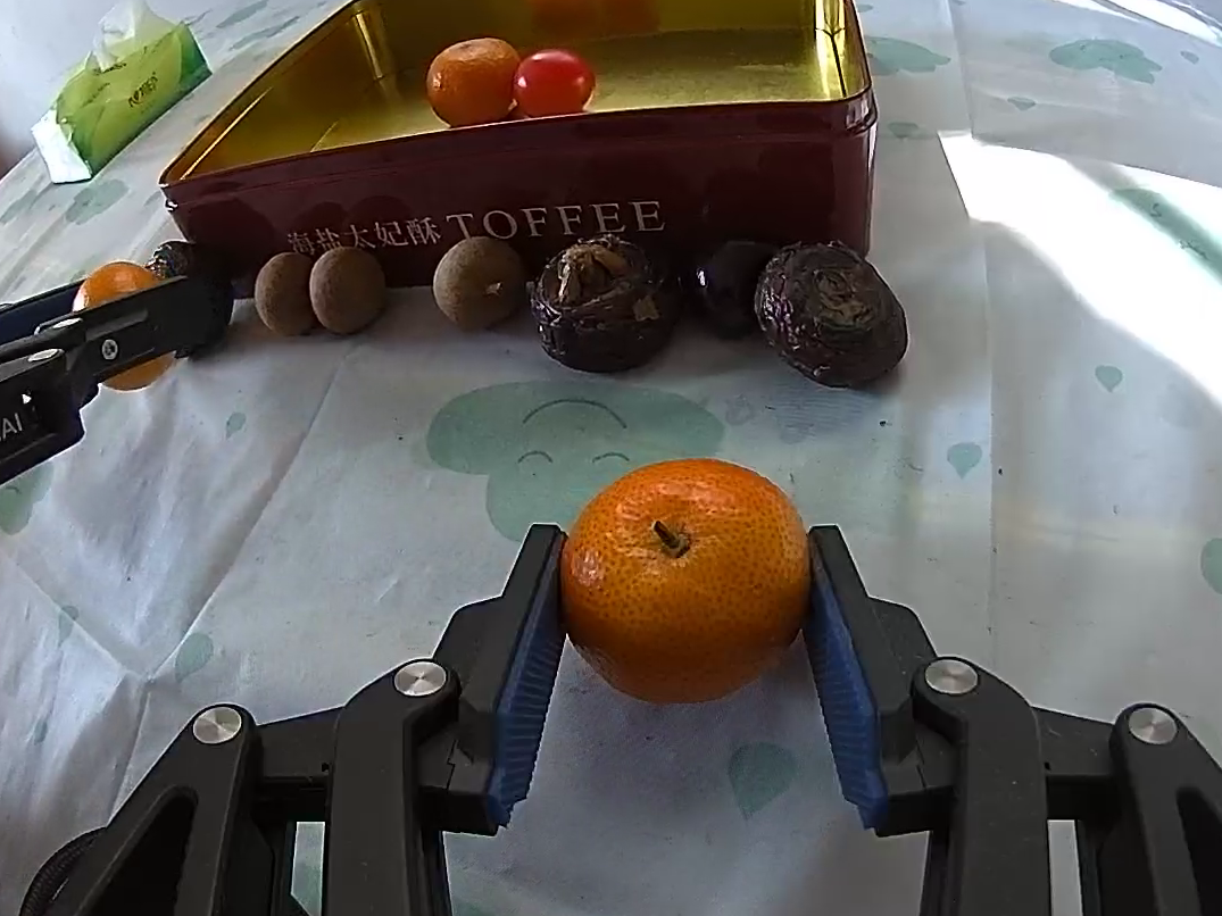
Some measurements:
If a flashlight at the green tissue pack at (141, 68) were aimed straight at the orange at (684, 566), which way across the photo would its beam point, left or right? Right.
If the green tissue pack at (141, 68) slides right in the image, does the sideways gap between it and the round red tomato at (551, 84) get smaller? Yes.
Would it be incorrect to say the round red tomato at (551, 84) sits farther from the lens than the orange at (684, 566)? No.
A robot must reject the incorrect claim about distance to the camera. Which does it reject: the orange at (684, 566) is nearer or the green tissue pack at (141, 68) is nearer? The green tissue pack is nearer.
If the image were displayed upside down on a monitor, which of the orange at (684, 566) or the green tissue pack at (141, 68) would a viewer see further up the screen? The orange.
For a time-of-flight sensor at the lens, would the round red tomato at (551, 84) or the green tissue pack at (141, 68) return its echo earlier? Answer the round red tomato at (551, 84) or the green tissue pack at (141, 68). The round red tomato.
